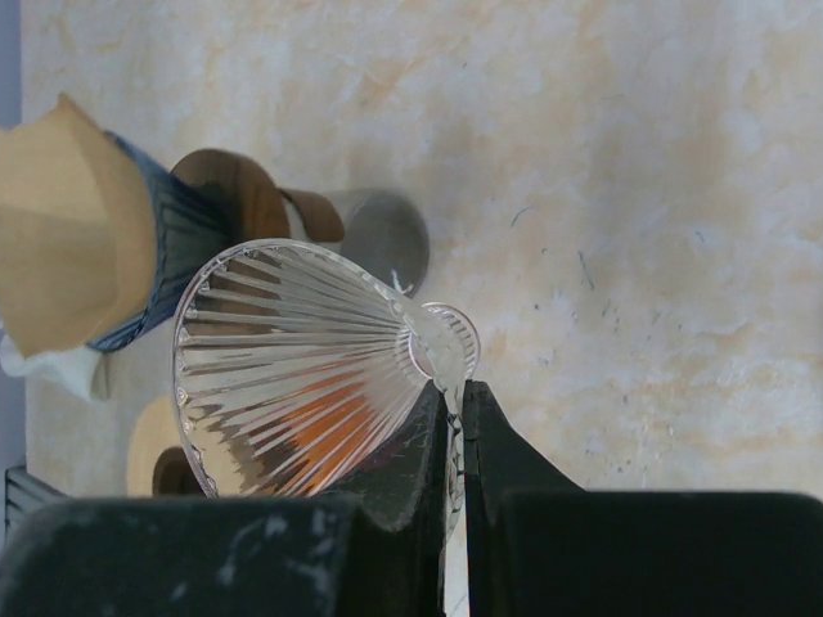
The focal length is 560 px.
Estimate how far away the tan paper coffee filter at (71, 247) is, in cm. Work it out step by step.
Actual size ≈ 8.6 cm
Edge pixels: (46, 115), (89, 340)
Size in pixels = √((89 - 46)² + (340 - 115)²) = 229 px
Distance from the camera = focal length · actual size / size in pixels = 560 · 8.6 / 229 = 21.0 cm
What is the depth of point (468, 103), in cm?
36.5
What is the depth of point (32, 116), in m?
0.659
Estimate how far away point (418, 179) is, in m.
0.388
